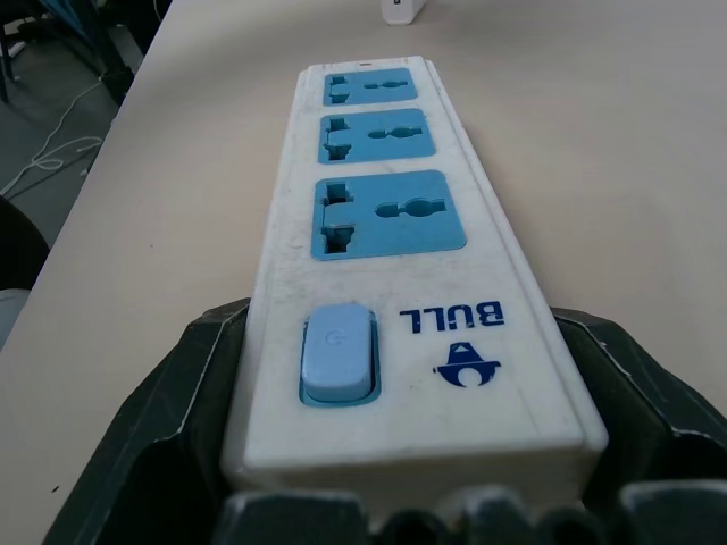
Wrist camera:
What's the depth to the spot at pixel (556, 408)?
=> That's 0.064 m.
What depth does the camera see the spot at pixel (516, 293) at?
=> It's 0.079 m away.
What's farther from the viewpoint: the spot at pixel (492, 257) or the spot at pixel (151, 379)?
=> The spot at pixel (492, 257), it's more distant.
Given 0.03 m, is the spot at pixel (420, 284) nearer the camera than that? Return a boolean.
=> False
